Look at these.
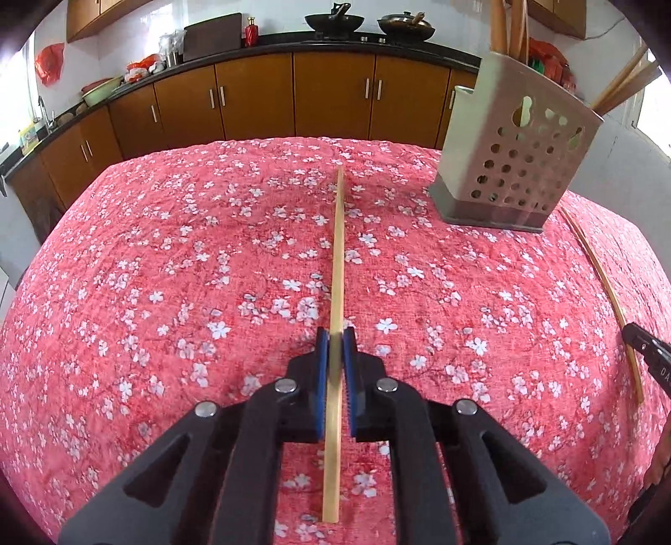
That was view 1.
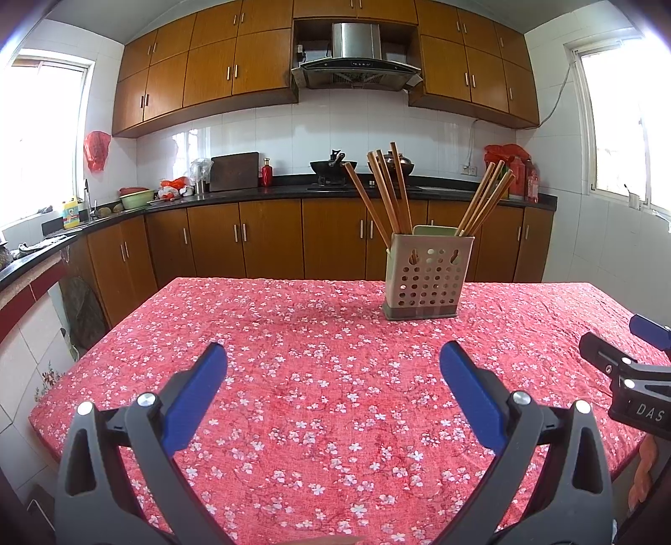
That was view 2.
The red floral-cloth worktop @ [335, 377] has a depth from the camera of 11.6 inches.
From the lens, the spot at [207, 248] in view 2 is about 61.3 inches away.
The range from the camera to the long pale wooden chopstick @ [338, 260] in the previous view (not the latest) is 6.2 inches.
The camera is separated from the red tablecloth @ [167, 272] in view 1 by 6.1 inches.
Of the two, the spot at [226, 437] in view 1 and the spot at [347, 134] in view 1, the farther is the spot at [347, 134] in view 1.
